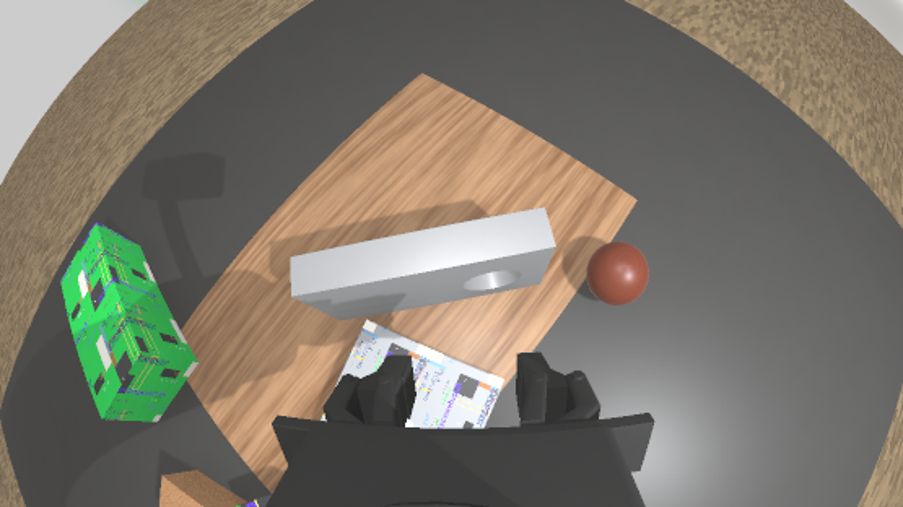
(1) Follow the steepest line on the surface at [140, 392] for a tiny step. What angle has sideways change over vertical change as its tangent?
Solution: 0°.
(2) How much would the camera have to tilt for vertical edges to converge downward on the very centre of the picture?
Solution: 21°.
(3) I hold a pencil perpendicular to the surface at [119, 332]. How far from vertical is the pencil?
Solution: 0°.
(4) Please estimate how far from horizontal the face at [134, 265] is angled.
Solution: 90°.
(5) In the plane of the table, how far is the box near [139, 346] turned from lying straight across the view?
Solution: 41°.
